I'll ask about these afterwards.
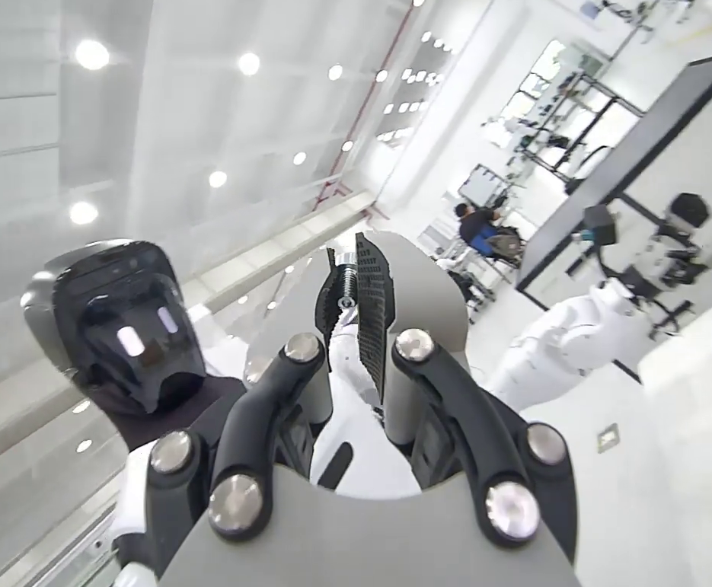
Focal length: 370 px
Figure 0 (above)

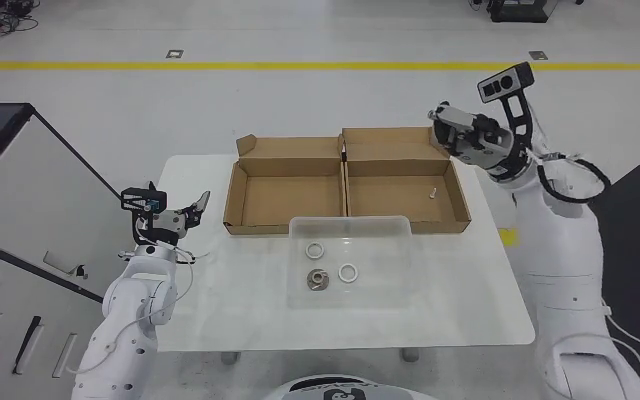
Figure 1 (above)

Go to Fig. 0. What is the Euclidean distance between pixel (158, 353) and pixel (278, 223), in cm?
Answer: Around 649cm, point to point.
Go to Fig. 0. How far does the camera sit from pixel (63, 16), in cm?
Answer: About 265cm.
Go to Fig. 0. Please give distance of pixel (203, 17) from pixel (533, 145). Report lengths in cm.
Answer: They're about 342cm apart.
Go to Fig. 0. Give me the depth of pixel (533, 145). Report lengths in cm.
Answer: Close to 325cm.
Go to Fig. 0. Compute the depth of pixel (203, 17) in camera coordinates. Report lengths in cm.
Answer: Pixel (203, 17) sits about 332cm away.
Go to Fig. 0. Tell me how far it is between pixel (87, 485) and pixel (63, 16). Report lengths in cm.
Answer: Close to 588cm.
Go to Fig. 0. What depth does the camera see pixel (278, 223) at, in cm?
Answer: Close to 670cm.
